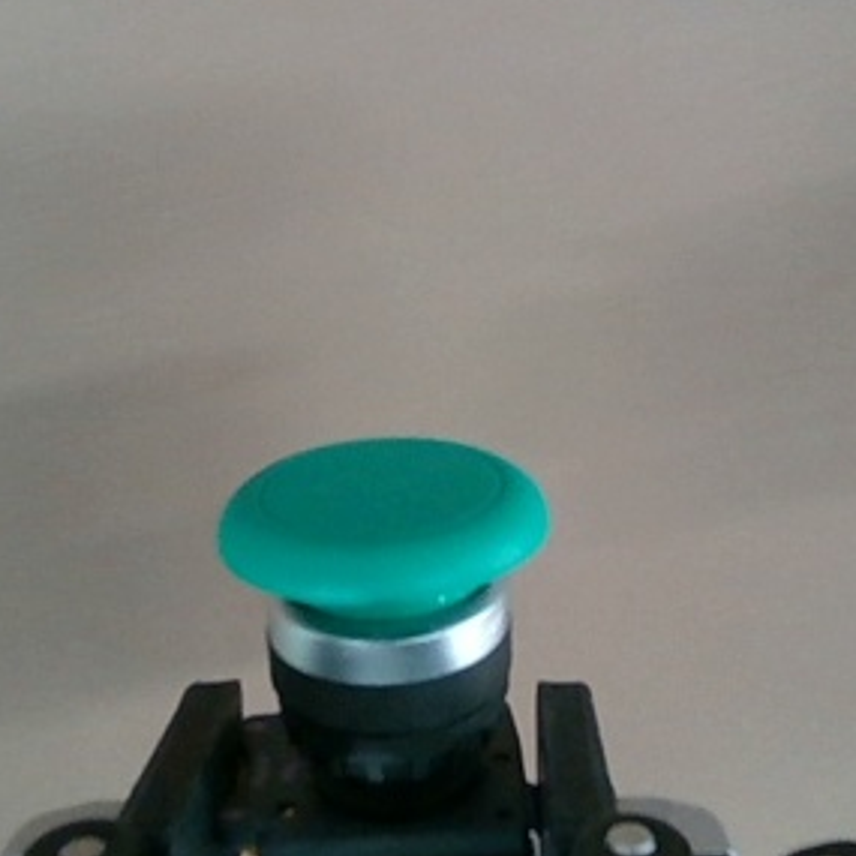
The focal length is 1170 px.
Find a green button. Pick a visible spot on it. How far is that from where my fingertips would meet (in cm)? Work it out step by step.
Where the fingertips would meet: pixel (390, 747), depth ~ 16.4 cm
Green button: pixel (370, 527), depth ~ 13.1 cm
Ahead = object depth - fingertip depth = 13.1 - 16.4 = -3.3 cm
Right of the fingertips ~ 0.0 cm
Down from the fingertips ~ -3.8 cm
Distance = sqrt(ahead**2 + right**2 + down**2) = sqrt((-3.3)**2 + 0.0**2 + (-3.8)**2) = 5.0 cm
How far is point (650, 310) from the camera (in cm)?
27.4
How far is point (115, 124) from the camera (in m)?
0.247
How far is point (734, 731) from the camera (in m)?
0.318
